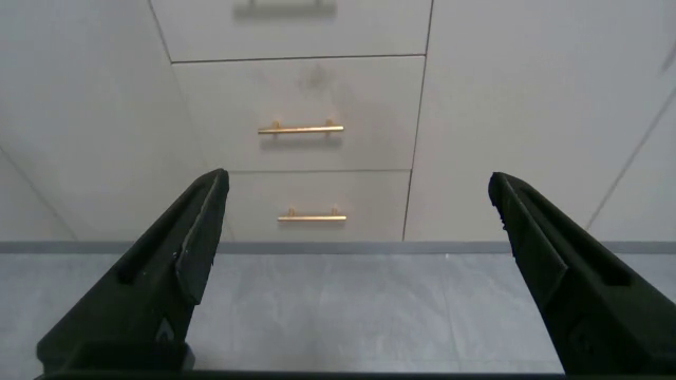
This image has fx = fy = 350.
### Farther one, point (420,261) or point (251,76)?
Point (420,261) is further.

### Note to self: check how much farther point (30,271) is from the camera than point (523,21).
47.1 cm more distance.

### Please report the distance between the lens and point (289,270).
That's 90.1 cm.

